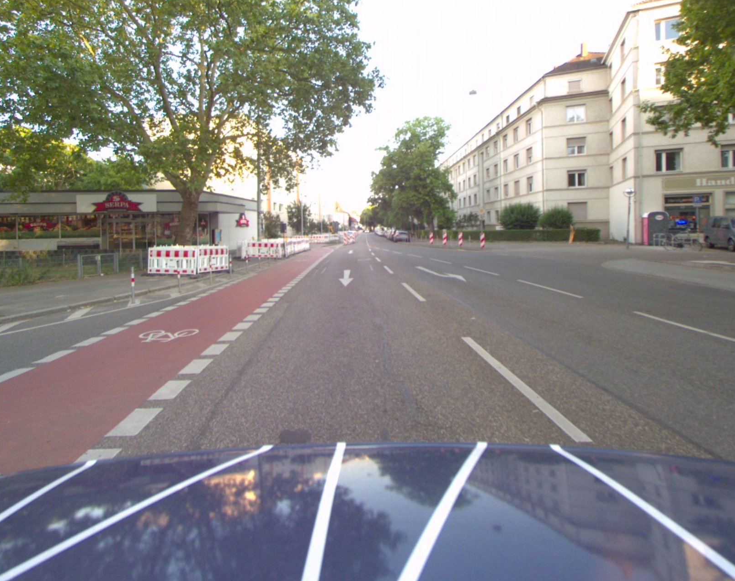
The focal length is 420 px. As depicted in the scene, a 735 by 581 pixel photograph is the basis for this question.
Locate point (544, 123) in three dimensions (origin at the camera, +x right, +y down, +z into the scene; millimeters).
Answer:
(16847, -15998, 39178)

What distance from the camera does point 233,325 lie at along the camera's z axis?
25.3 ft

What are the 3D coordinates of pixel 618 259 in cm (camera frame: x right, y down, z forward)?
(1134, -153, 1965)

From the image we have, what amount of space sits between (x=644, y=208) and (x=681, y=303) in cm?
2450

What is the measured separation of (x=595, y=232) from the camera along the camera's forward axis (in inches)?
1238

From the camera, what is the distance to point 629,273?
578 inches

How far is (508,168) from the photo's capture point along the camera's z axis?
49964 millimetres

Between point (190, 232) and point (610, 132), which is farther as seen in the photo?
point (610, 132)

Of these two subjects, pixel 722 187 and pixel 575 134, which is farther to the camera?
pixel 575 134

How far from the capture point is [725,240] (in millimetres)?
24243

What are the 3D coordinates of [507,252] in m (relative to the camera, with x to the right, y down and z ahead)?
(8.57, -2.49, 26.30)

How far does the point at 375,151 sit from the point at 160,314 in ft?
164

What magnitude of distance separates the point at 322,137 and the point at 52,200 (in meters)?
18.9

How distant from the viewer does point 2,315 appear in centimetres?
886

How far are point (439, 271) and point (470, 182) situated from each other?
187 feet

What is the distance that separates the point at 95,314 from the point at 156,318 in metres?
2.01

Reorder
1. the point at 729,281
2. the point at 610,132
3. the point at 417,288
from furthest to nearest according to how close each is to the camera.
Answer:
the point at 610,132
the point at 729,281
the point at 417,288

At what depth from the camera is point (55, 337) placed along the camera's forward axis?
7.16m

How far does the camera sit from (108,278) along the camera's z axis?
615 inches

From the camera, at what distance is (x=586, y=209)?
3918cm

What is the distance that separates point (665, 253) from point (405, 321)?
73.3 ft

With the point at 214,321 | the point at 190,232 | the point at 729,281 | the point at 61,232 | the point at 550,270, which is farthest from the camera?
the point at 61,232

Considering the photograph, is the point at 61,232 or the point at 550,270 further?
the point at 61,232
